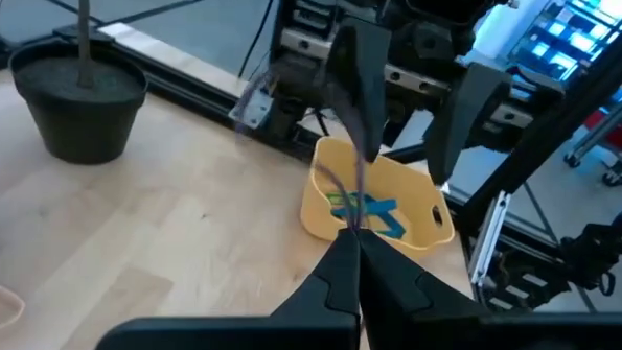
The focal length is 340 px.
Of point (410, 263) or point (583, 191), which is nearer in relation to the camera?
point (410, 263)

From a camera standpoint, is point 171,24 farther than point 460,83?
Yes

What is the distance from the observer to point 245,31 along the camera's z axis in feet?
10.573

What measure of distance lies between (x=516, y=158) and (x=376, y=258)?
51.6cm

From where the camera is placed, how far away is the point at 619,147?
3588 mm

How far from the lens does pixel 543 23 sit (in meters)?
4.088

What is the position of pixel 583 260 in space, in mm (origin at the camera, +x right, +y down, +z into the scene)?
(487, 153, 581)

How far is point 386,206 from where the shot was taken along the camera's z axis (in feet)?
1.662

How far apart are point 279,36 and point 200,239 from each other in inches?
10.08

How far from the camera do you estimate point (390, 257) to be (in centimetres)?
8.2

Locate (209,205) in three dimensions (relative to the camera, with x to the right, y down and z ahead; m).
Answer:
(-0.126, 0.038, 0.425)

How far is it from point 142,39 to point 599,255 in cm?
92.0

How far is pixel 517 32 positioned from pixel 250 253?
507.2 centimetres

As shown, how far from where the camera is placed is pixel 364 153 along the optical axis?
16.8 cm

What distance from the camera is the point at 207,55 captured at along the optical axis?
2.554 m

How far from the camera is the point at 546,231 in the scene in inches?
98.39

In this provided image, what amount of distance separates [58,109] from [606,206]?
4.386 metres

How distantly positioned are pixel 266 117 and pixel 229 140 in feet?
0.244

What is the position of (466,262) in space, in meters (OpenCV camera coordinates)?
(0.250, 0.141, 0.532)

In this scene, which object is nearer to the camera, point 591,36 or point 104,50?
point 104,50

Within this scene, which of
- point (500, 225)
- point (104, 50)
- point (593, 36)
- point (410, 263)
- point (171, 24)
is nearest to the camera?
point (410, 263)

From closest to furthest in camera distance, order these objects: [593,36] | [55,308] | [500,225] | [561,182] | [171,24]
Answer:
[55,308] → [500,225] → [171,24] → [561,182] → [593,36]

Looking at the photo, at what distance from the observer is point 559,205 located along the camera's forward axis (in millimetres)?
2871
